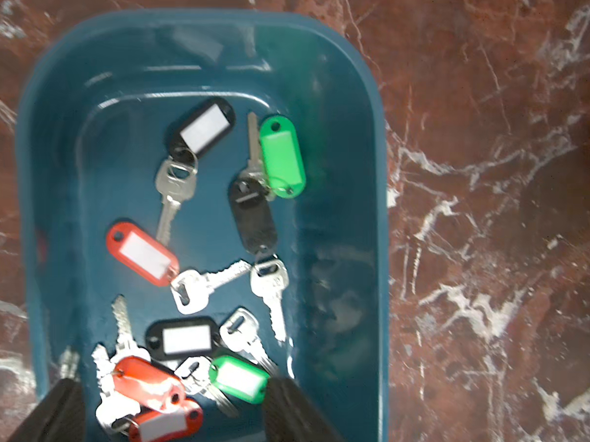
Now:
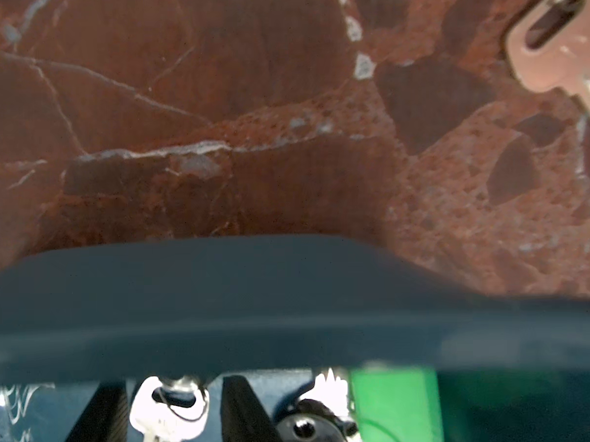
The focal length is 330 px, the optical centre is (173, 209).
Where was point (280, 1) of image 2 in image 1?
out of view
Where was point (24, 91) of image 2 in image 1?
[107, 11]
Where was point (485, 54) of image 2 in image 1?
[300, 11]
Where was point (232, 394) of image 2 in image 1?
on the gripper
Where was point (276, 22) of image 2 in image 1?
out of view
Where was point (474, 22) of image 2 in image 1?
out of view
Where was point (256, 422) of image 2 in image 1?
on the gripper
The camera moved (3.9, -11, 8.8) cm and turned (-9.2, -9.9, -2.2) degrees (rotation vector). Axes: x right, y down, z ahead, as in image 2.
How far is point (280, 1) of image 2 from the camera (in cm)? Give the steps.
In image 1: out of view, so can't triangulate
Depth by eye: about 8.5 cm
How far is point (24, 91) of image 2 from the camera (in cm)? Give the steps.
In image 1: (107, 11)
Lens distortion: small, but non-square pixels can throw off triangulation
Depth by eye: about 9.1 cm
